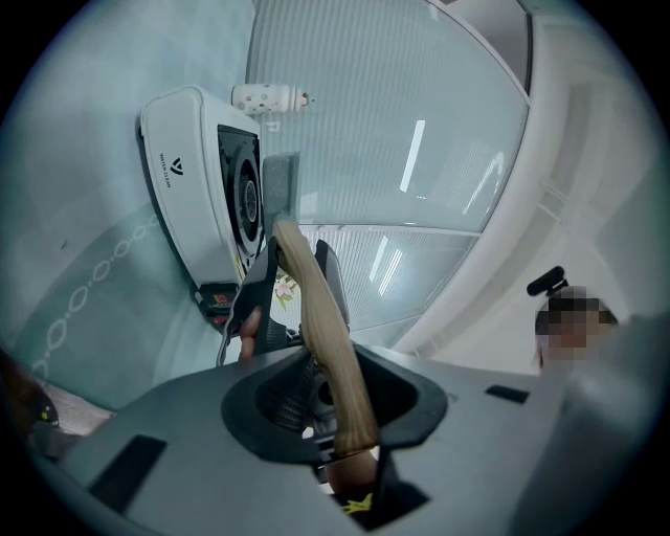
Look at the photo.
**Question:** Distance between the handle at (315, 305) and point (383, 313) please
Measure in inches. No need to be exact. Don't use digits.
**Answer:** Fifty-seven inches

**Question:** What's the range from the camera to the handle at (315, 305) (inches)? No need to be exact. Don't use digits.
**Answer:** Four inches

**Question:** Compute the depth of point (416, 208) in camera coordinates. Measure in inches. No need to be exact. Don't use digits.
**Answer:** Twenty-nine inches

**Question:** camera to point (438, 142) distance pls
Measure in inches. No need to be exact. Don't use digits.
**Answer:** Twenty-one inches

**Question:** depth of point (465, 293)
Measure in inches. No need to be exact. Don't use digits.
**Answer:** Sixty-eight inches

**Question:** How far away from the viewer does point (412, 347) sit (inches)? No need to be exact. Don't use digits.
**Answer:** One hundred eight inches

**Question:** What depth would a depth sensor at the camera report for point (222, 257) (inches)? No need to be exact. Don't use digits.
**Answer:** Six inches

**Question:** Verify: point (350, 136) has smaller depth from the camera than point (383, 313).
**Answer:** Yes

